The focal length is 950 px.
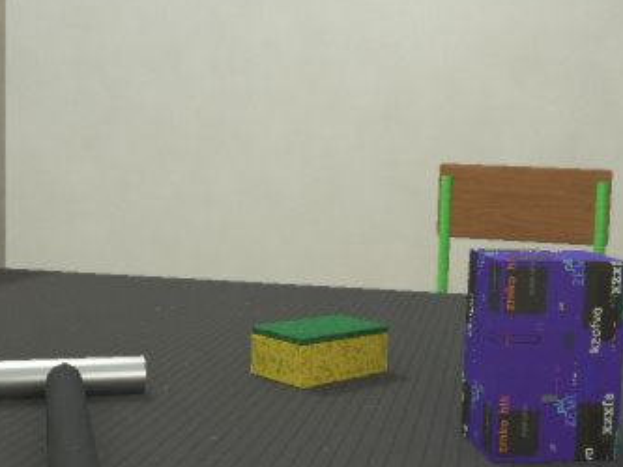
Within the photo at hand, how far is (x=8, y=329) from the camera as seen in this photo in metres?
0.916

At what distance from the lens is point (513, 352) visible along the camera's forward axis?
0.546 metres

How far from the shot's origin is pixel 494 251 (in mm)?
588

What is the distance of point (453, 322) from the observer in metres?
1.020

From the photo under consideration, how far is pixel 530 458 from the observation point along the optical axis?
553 mm

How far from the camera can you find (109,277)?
1294 millimetres

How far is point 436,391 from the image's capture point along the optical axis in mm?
718
